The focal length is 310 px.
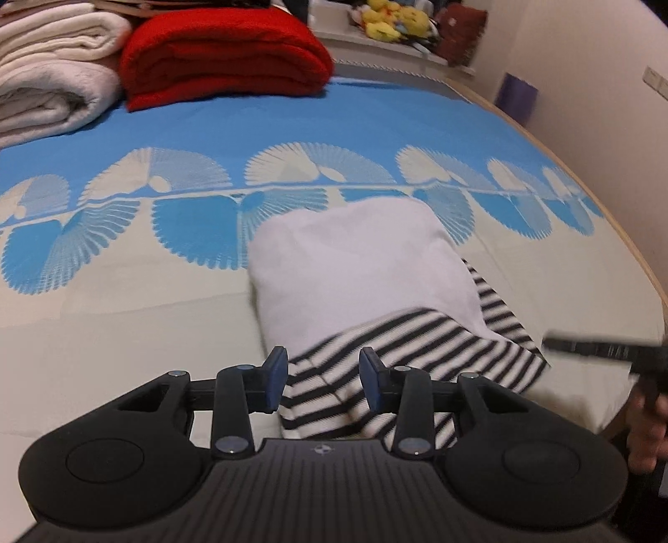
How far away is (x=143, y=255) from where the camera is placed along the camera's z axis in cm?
34.9

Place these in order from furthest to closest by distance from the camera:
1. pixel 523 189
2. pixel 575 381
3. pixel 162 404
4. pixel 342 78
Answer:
pixel 342 78 → pixel 523 189 → pixel 575 381 → pixel 162 404

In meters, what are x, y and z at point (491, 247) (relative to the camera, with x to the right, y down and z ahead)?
(0.290, -0.056, 0.487)

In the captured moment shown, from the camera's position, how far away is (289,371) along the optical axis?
236 mm

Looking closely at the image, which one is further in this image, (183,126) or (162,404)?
(183,126)

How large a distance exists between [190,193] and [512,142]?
42.74 inches

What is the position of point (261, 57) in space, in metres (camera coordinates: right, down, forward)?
(-0.157, -0.552, 0.620)

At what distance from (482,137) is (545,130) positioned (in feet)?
2.34

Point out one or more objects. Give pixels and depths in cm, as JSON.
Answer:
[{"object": "blue-and-cream bed cover", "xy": [125, 301], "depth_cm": 30.5}, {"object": "folded red blanket", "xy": [221, 54], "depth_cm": 56.9}, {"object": "small garment", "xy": [358, 271], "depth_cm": 27.8}]

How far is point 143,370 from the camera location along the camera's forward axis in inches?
10.38

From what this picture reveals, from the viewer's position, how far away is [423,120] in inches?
32.11

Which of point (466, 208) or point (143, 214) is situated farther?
point (466, 208)

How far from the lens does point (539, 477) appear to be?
0.135ft

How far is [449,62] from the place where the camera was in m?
1.21

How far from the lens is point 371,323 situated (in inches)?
9.94

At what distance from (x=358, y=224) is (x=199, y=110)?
580 millimetres

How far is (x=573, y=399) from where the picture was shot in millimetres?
324

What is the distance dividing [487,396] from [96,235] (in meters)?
0.47
